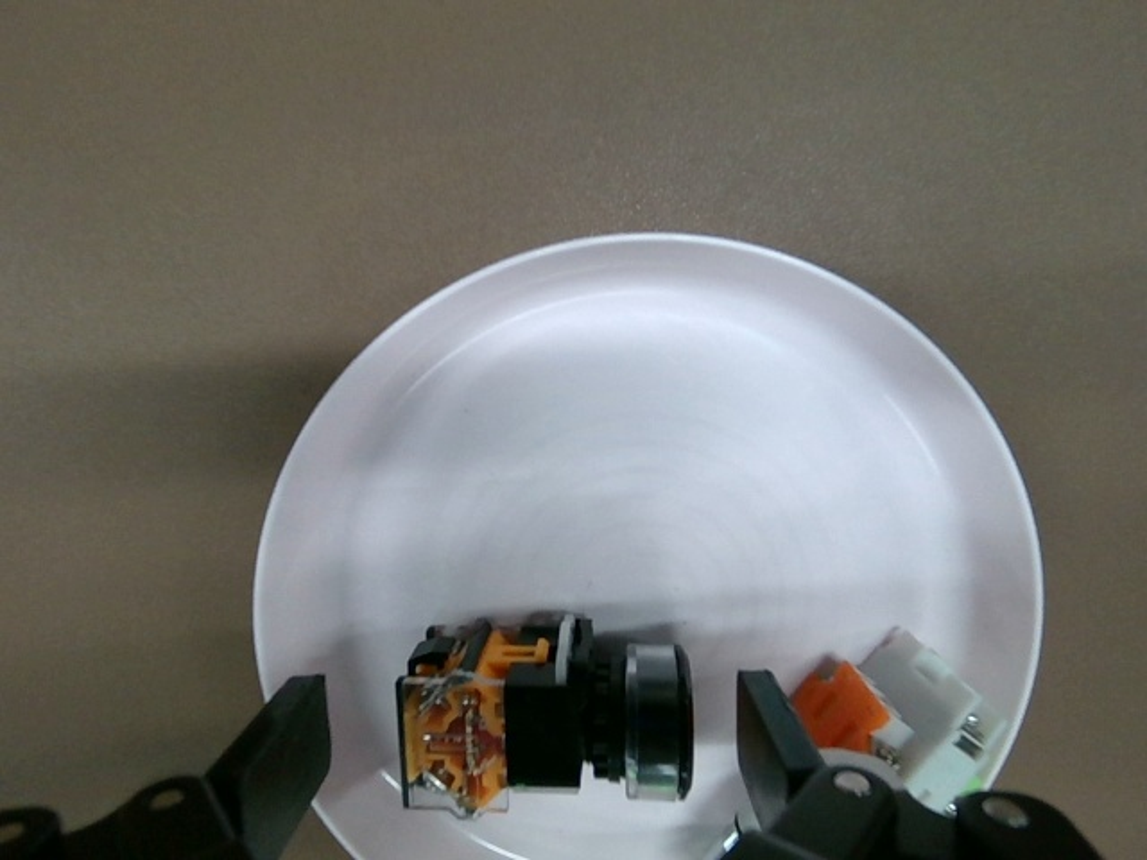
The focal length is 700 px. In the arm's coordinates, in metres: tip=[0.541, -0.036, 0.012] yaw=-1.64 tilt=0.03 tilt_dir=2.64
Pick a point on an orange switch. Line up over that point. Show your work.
Orange switch: at (547, 717)
Where the gripper would land: (531, 685)
Offset right in the picture ≈ 0.004 m
Offset up in the picture ≈ -0.003 m
Picture right, in the arm's axes = (cos(yaw), sin(yaw)) = (cos(-1.64), sin(-1.64)) = (-0.069, -0.998)
Picture up, in the arm's axes = (-sin(yaw), cos(yaw)) = (0.998, -0.069)
Move = offset right × picture right + offset up × picture up = 0.004 × (-0.069, -0.998) + (-0.003) × (0.998, -0.069) = (-0.003, -0.004) m
Goal = tip + move = (0.541, -0.036) + (-0.003, -0.004) = (0.538, -0.040) m
Distance to move = √((-0.003)² + (-0.004)²) = 0.005 m
Lined up before moving (within 0.02 m)? 0.005 < 0.02, so yes
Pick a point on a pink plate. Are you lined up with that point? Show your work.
Pink plate: at (646, 448)
Where the gripper would land: (531, 685)
Offset right in the picture ≈ 0.028 m
Offset up in the picture ≈ 0.053 m
Picture right, in the arm's axes = (cos(yaw), sin(yaw)) = (cos(-1.64), sin(-1.64)) = (-0.069, -0.998)
Picture up, in the arm's axes = (-sin(yaw), cos(yaw)) = (0.998, -0.069)
Move = offset right × picture right + offset up × picture up = 0.028 × (-0.069, -0.998) + 0.053 × (0.998, -0.069) = (0.051, -0.032) m
Goal = tip + move = (0.541, -0.036) + (0.051, -0.032) = (0.592, -0.068) m
Distance to move = √(0.051² + (-0.032)²) = 0.060 m
Lined up (within 0.02 m)? 0.060 ≥ 0.02, so no
